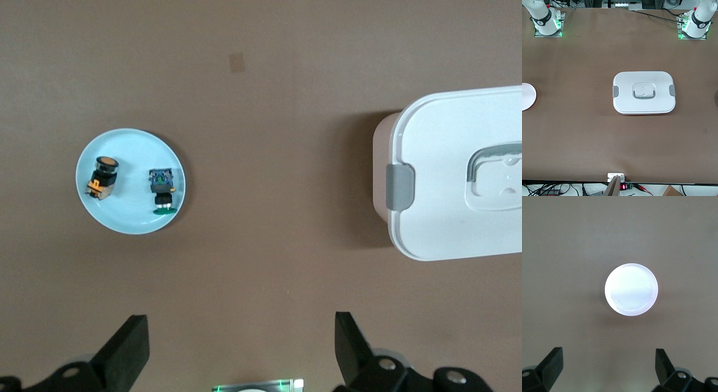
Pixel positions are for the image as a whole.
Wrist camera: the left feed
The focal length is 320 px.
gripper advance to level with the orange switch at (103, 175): 359 millimetres.
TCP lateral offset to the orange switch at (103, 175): Left 254 millimetres.
